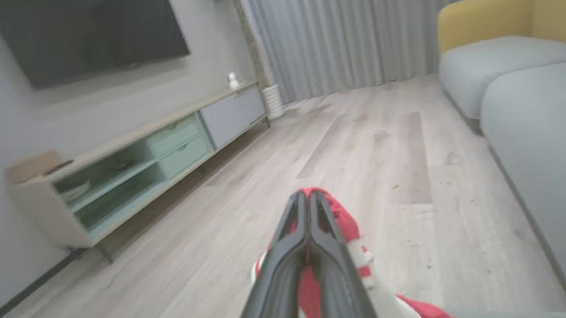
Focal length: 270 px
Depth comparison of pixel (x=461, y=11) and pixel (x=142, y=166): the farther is pixel (x=461, y=11).
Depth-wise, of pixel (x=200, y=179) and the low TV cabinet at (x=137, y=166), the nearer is the low TV cabinet at (x=137, y=166).
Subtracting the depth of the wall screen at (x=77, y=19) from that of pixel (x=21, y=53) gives -24 centimetres.
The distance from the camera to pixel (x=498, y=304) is 58 centimetres.
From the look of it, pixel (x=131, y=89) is 197 centimetres from the camera.
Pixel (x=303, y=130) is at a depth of 247 centimetres.
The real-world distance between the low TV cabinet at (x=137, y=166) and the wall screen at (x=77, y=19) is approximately 90 centimetres.
